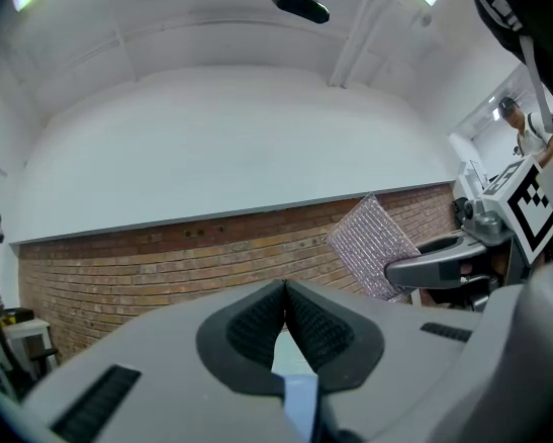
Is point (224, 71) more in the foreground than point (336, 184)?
No
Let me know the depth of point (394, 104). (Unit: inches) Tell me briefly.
Depth: 74.4 inches.
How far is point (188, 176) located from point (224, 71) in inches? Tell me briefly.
The distance is about 55.5 inches.
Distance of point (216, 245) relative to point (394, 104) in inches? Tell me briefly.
About 141.1 inches apart.
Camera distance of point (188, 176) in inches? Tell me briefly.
31.2 inches or so.
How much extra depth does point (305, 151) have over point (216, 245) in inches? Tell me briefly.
6.6 inches.
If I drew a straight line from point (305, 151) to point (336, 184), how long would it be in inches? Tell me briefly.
Approximately 13.1 inches.
